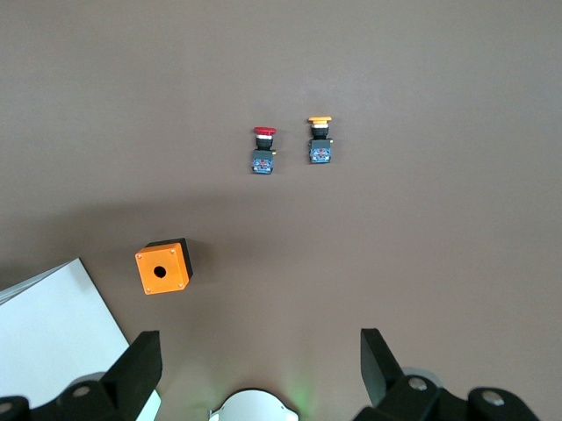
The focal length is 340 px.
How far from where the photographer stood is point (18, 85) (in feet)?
1.893

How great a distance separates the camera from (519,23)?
55.2 centimetres

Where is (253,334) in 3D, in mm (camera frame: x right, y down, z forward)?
(-60, 248, 684)

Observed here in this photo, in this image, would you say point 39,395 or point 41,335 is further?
point 41,335

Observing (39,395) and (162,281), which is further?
(162,281)

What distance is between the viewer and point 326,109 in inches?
23.02

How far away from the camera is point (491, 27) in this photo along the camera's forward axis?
0.554m

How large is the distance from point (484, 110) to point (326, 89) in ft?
0.909

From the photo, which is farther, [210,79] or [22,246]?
[22,246]

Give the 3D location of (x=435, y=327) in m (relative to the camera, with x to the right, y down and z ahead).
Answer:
(0.308, 0.233, 0.680)

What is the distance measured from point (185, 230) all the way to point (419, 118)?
465mm

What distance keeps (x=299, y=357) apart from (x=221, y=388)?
17.9cm

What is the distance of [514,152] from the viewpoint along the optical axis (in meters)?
0.599

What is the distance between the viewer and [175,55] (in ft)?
1.857

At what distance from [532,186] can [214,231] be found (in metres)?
0.589

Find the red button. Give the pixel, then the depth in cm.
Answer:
(264, 149), 58.3 cm

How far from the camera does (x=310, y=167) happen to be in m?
0.608

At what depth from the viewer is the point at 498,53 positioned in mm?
562
